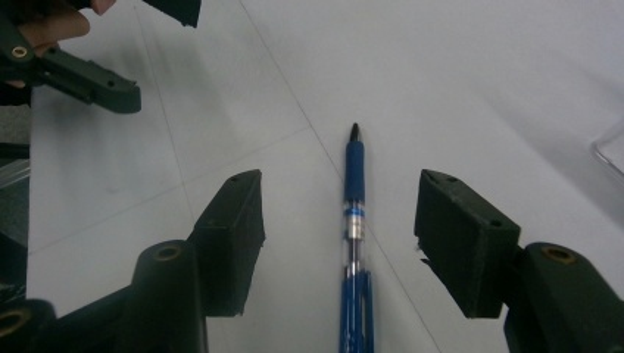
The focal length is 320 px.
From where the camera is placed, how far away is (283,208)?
19.1cm

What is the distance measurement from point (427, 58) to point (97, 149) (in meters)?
0.248

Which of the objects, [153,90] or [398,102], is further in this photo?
[153,90]

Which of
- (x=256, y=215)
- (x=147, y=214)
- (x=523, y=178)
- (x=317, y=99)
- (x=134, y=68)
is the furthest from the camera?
(x=134, y=68)

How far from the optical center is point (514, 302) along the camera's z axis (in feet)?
0.223

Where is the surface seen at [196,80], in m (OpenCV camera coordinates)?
(-0.091, -0.076, 0.252)

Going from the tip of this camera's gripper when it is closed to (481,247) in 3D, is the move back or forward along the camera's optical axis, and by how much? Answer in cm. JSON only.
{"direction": "back", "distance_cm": 4.3}

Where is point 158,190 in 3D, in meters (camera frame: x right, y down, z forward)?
(-0.101, 0.010, 0.210)

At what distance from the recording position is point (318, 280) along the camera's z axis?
0.551ft

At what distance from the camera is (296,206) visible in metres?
0.190

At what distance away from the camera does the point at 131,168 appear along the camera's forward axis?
0.726 feet

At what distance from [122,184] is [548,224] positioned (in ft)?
0.839

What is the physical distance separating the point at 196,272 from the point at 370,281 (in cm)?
11.4

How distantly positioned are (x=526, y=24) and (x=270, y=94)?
190 millimetres

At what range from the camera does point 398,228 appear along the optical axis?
174 mm

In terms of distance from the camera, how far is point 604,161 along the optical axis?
17.3 cm

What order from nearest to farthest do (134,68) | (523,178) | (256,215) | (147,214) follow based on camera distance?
1. (256,215)
2. (523,178)
3. (147,214)
4. (134,68)

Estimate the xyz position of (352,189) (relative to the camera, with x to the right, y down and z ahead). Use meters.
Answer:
(0.023, 0.007, 0.179)

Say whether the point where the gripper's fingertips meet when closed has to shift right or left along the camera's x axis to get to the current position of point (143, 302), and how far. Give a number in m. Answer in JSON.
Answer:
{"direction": "left", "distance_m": 0.037}

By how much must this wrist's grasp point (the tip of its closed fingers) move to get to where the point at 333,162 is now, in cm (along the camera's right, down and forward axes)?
(0.5, -1.5, 8.7)

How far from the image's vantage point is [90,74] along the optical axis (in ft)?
0.489

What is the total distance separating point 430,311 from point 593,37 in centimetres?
21.4

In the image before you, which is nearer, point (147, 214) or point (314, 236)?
point (314, 236)

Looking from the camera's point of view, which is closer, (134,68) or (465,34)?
(465,34)

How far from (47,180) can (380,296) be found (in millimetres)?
239

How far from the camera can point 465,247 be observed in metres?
0.075

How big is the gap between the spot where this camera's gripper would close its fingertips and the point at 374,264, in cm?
7.2
